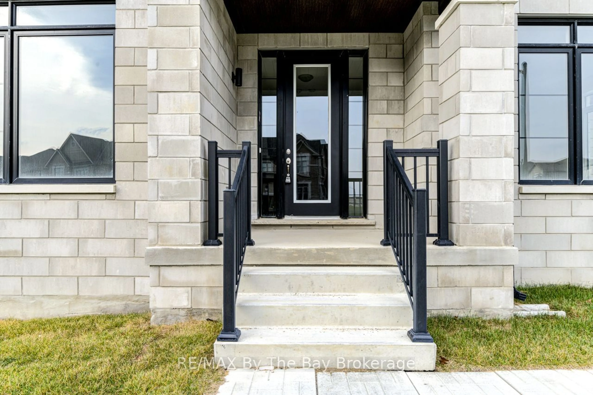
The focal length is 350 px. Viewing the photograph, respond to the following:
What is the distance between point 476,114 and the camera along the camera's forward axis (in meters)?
2.65

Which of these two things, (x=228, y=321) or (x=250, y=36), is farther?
(x=250, y=36)

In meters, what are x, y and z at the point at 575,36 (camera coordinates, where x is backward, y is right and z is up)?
(-3.64, 2.95, 1.70)

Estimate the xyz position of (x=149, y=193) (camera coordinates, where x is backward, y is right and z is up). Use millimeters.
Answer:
(-2637, -1123, 29)

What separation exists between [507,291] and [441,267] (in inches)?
21.1

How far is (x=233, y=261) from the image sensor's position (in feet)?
6.84

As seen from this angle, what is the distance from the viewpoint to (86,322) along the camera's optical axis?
9.36 ft

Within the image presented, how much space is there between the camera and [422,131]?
3391mm

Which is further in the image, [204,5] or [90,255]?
[90,255]

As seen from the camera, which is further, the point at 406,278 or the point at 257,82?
the point at 257,82

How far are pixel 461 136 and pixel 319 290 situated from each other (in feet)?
5.22

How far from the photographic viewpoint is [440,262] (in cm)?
263

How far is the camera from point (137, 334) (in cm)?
252

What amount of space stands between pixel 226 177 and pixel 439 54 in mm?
2244

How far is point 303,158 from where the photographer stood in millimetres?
4184

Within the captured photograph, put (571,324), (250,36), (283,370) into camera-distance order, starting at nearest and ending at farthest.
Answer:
(283,370), (571,324), (250,36)

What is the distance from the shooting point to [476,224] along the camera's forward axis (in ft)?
8.65

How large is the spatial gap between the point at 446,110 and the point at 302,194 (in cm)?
187

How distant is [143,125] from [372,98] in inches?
96.6

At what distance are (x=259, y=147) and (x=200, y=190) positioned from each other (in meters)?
1.54

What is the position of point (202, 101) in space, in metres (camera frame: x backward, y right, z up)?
(-2.71, -0.74, 0.75)

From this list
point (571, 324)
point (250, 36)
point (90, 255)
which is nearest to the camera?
point (571, 324)

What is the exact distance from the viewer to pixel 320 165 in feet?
13.7
